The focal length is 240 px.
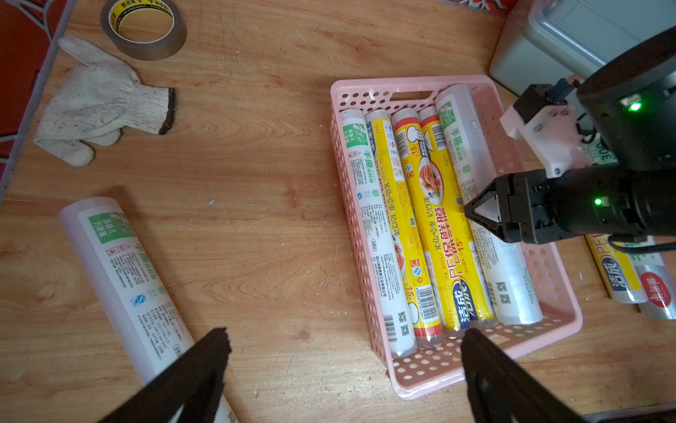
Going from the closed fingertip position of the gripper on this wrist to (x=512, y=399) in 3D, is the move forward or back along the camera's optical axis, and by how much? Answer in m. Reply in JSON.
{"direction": "back", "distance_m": 0.029}

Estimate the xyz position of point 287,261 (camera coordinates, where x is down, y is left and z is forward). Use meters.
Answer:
(0.070, 0.071, 0.314)

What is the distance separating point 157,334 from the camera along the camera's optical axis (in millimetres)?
230

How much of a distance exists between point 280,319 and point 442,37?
21.99 inches

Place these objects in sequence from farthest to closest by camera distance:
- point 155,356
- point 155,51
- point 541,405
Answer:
point 155,51, point 155,356, point 541,405

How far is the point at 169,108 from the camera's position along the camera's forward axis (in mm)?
322

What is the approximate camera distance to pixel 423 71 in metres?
0.444

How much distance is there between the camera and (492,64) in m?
0.468

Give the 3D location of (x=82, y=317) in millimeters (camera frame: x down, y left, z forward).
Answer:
(115, 283, 259)

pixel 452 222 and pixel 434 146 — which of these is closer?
pixel 452 222

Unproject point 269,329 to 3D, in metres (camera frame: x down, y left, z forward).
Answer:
(0.144, 0.088, 0.292)

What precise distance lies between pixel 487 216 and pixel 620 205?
11.8 cm

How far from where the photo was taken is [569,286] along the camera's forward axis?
296 millimetres

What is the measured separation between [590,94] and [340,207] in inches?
10.38

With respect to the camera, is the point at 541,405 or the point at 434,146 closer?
the point at 541,405

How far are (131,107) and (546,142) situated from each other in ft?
1.596

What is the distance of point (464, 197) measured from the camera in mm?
328

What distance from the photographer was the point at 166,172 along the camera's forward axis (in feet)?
1.020

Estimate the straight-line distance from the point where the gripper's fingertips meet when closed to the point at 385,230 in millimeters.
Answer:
213

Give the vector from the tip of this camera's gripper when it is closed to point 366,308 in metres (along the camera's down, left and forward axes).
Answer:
(0.077, -0.034, 0.216)

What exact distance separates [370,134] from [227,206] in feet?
0.731

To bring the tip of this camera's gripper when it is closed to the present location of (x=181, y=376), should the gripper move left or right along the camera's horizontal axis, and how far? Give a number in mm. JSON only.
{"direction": "left", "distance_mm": 47}

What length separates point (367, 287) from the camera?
0.288 m

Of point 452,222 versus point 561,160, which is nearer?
point 561,160

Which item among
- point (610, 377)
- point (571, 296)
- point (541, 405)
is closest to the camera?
point (541, 405)

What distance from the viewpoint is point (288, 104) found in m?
0.370

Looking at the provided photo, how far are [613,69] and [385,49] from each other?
0.355 m
